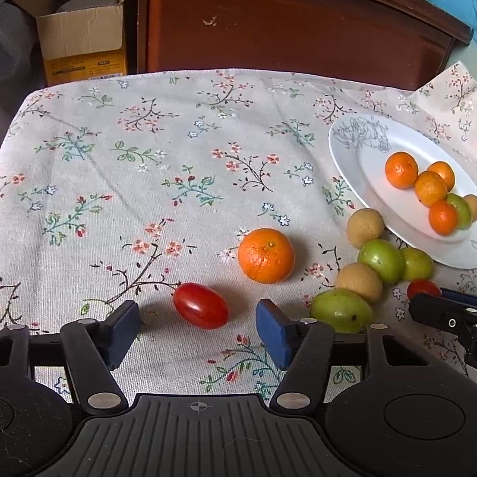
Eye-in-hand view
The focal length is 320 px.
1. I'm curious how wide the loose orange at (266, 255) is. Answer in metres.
Side to side, the width of the loose orange at (266, 255) is about 0.033 m.
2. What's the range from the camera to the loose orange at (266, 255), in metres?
In this image, the depth of the loose orange at (266, 255) is roughly 0.173 m.
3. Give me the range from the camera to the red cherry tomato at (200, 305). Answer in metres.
From the lens, the red cherry tomato at (200, 305) is about 0.157 m away.
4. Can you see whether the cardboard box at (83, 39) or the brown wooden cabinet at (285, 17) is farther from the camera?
Between the cardboard box at (83, 39) and the brown wooden cabinet at (285, 17), the greater distance from the camera belongs to the cardboard box.
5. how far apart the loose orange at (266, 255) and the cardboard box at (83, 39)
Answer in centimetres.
The real-world distance between the loose orange at (266, 255) and the cardboard box at (83, 39) is approximately 40.1 cm.
